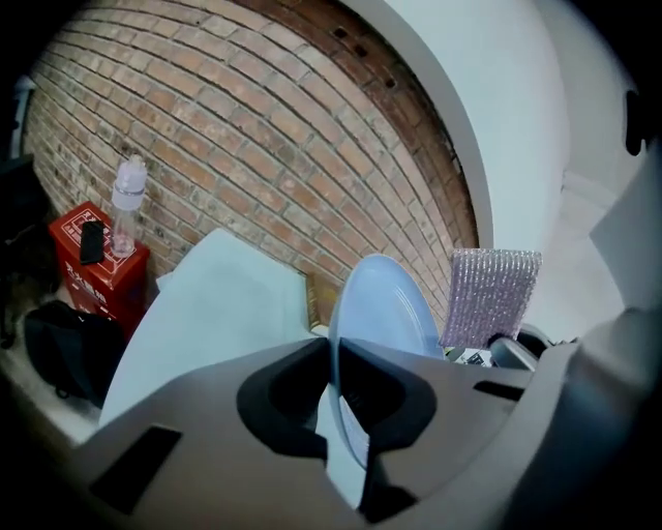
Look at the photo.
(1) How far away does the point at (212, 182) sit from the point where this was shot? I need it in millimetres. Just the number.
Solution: 320
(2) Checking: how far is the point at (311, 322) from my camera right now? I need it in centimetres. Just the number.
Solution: 37.9
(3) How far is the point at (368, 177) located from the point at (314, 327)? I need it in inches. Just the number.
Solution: 16.9
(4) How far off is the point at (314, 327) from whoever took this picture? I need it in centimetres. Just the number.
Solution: 36.1
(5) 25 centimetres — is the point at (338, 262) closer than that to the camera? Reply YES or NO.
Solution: NO
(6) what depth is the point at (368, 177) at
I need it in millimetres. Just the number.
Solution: 408
